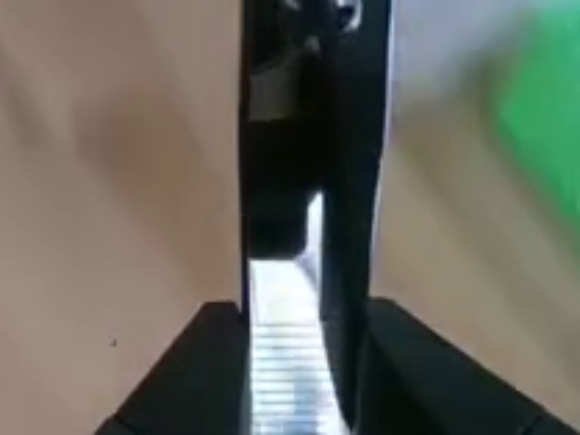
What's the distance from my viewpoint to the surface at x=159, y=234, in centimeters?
The camera is 26.6cm from the surface at x=159, y=234.
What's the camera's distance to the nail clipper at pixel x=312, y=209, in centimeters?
Approximately 9.1cm.
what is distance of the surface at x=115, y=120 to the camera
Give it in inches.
Around 10.8in.
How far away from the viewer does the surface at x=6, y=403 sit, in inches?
9.1in.
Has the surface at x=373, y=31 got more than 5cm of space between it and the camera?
Yes.
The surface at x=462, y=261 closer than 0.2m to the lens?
No.
